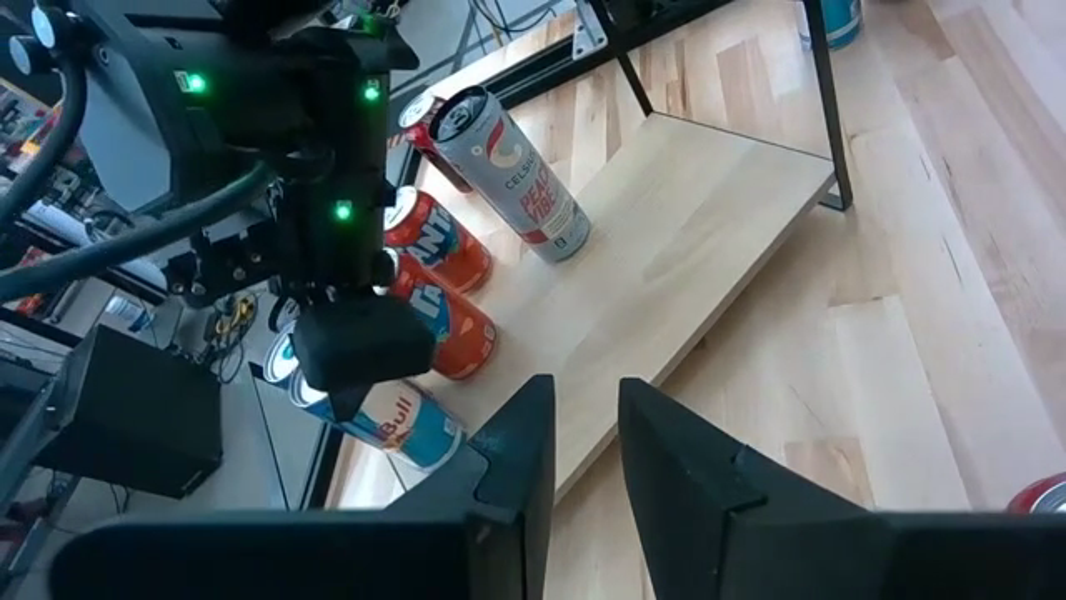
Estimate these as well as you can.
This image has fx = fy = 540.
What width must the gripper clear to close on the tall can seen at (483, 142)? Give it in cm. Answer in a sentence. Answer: The tall can seen at (483, 142) is approximately 5.2 centimetres in width.
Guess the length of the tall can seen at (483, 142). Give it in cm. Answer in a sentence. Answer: The estimated length of the tall can seen at (483, 142) is 16.2 centimetres.
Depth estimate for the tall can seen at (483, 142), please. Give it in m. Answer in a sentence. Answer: From the viewpoint of this photo, the tall can seen at (483, 142) is 0.383 metres away.
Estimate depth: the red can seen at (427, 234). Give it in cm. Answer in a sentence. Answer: The red can seen at (427, 234) sits 53.1 centimetres from the camera.
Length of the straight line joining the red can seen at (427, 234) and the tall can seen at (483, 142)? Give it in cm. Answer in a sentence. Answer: The tall can seen at (483, 142) lies at a distance from the red can seen at (427, 234) of about 17.0 centimetres.
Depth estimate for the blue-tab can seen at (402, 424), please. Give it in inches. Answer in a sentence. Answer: The range from the camera to the blue-tab can seen at (402, 424) is 14.6 inches.
